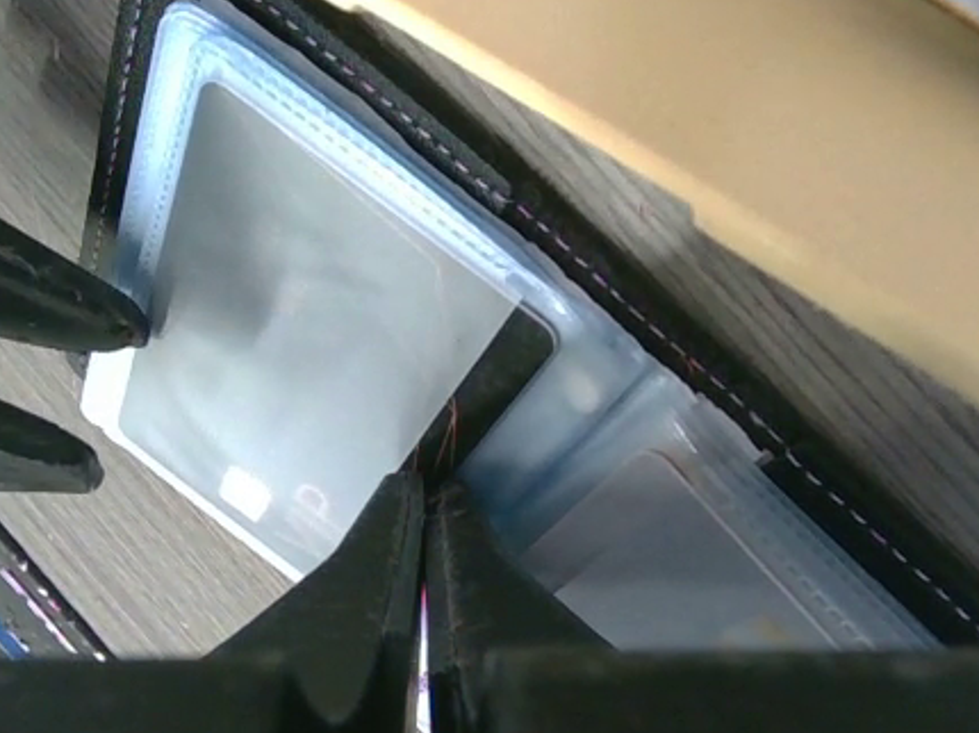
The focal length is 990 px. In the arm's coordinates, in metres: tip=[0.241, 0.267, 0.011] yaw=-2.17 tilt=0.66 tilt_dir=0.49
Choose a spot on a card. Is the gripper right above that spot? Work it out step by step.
Card: pixel (319, 344)
Going straight down, the gripper lands at: (440, 480)
Offset right in the picture ~ -0.014 m
Offset up in the picture ~ 0.024 m
Picture right, in the arm's axes = (cos(yaw), sin(yaw)) = (cos(-2.17), sin(-2.17)) = (-0.564, -0.826)
Picture up, in the arm's axes = (-sin(yaw), cos(yaw)) = (0.826, -0.564)
Move = offset right * picture right + offset up * picture up = -0.014 * (-0.564, -0.826) + 0.024 * (0.826, -0.564) = (0.028, -0.002) m
Target = tip + move = (0.241, 0.267) + (0.028, -0.002) = (0.269, 0.265) m
Distance to move = sqrt(0.028**2 + (-0.002)**2) = 0.028 m
Lined up (within 0.02 m)? 0.028 >= 0.02, so no
